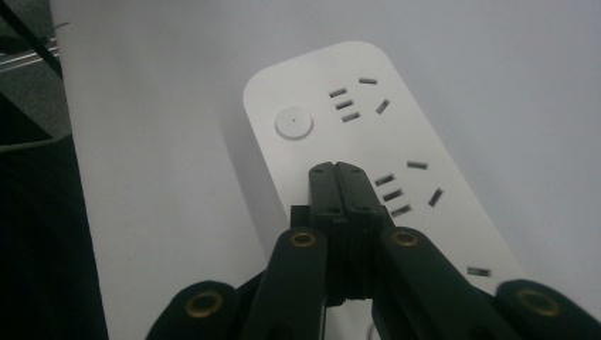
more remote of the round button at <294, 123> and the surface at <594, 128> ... the surface at <594, 128>
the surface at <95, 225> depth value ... 14.3 cm
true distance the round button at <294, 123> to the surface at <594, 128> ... 15.9 cm
